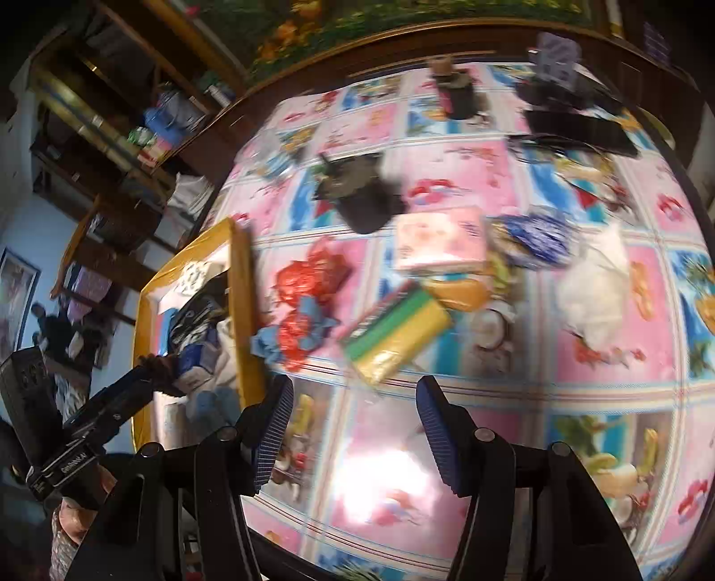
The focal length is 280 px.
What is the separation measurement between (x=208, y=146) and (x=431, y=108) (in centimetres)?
148.9

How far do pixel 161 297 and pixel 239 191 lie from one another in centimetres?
23.9

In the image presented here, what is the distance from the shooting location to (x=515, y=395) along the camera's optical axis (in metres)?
0.165

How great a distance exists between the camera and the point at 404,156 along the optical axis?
29.9 cm

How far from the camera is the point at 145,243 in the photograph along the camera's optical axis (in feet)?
9.730

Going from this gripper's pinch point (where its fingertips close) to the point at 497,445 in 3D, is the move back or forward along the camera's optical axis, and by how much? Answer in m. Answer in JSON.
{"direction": "back", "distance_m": 0.060}

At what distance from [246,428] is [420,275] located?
0.187 metres

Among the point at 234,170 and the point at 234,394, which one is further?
the point at 234,170

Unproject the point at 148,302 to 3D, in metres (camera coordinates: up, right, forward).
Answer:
(0.010, -0.362, 0.386)

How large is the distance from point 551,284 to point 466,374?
0.337 feet

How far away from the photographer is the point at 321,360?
0.799 feet

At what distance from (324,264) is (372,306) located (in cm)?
5.8

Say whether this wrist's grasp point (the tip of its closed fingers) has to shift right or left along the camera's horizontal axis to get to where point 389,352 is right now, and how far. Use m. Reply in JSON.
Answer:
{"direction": "right", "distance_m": 0.026}

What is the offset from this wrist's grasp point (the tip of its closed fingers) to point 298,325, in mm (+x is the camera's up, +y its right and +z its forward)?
(22, -48, 101)

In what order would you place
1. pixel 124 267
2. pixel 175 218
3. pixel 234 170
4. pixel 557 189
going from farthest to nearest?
pixel 175 218 > pixel 124 267 > pixel 234 170 > pixel 557 189

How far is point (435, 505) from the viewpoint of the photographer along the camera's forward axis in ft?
0.516

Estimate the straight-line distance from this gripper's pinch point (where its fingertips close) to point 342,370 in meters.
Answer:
0.104

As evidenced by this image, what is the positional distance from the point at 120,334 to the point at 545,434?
3672mm

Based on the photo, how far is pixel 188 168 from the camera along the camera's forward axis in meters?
1.559

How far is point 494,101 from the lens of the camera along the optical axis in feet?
0.913

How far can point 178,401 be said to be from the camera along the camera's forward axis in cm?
29.9

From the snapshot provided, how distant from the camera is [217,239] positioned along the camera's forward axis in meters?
0.365

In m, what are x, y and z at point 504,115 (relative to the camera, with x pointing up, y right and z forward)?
(0.264, 0.206, 0.262)

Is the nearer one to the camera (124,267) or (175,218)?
(124,267)

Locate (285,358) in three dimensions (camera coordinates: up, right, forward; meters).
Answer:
(-0.047, -0.064, 0.251)

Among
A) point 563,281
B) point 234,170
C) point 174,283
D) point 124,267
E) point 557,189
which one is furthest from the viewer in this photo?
point 124,267

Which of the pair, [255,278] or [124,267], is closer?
[255,278]
